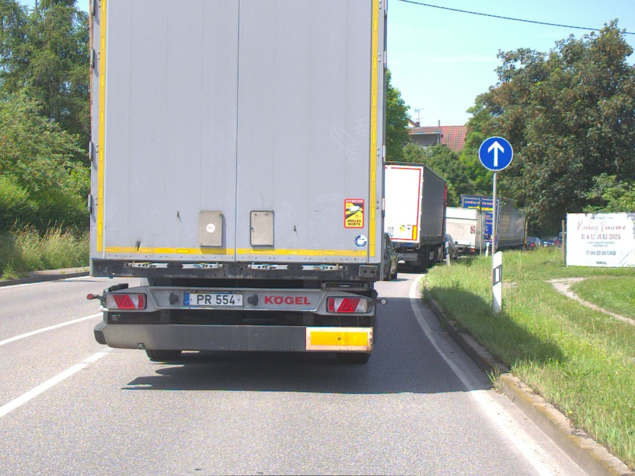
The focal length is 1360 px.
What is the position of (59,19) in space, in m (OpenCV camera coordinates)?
(-10.66, -8.98, 56.08)

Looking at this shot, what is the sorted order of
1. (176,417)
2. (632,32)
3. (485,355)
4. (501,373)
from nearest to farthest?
(176,417)
(501,373)
(485,355)
(632,32)

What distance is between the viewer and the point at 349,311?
1170 centimetres

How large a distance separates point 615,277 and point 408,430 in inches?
1121

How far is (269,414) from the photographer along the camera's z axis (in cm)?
1079

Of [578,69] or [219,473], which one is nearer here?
[219,473]

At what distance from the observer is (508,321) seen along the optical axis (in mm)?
17966

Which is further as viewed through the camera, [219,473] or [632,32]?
[632,32]

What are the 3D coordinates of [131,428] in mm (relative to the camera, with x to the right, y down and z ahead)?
(-1360, 1382, 9921)

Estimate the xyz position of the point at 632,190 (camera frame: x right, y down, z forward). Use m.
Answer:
(10.34, -1.56, 44.79)

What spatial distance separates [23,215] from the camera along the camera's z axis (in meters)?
37.0

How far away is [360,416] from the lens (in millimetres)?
10749

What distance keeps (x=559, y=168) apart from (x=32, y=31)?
21.3 meters

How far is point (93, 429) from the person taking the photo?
989 centimetres

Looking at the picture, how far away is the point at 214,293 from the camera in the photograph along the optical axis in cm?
1422

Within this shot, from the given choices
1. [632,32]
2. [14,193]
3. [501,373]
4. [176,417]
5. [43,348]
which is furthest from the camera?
[632,32]

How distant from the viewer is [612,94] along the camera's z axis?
49707 millimetres

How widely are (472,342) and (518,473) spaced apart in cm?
827

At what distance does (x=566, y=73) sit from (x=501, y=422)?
40.2 meters

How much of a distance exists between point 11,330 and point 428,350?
18.7ft

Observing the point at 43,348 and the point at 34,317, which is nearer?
the point at 43,348

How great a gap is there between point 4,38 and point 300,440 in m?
45.5

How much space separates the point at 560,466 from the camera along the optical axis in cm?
856
